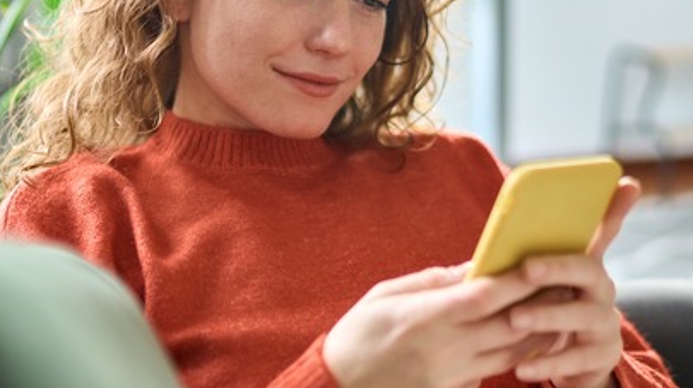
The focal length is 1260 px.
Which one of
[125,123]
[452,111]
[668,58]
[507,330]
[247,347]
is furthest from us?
[668,58]

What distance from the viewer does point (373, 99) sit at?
1318 mm

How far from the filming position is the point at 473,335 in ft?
2.76

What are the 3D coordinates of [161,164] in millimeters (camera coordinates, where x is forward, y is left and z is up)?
(1164, 172, 27)

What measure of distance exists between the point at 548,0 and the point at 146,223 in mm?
3816

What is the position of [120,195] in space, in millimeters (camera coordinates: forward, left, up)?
(1120, 202, -2)

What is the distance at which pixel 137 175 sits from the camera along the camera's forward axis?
1.16 meters

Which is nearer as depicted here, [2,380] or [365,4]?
[2,380]

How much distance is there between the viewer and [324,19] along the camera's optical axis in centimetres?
112

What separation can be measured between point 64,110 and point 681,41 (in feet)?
13.0

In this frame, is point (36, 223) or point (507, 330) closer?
point (507, 330)

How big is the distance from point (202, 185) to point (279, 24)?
0.16 metres

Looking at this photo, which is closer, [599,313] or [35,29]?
[599,313]

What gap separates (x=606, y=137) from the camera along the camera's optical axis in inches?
190

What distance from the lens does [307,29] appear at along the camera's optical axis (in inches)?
44.0

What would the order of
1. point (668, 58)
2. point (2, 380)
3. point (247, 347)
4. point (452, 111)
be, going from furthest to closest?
1. point (668, 58)
2. point (452, 111)
3. point (247, 347)
4. point (2, 380)

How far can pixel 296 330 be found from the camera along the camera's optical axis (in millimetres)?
1048

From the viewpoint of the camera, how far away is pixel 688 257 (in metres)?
3.73

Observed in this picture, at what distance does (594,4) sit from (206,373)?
3970 millimetres

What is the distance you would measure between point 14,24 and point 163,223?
0.76 m

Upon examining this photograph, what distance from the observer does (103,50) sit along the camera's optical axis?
126 cm

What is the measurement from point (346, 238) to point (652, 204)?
11.2 ft

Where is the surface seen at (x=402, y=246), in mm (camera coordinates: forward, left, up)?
(1162, -51, -48)
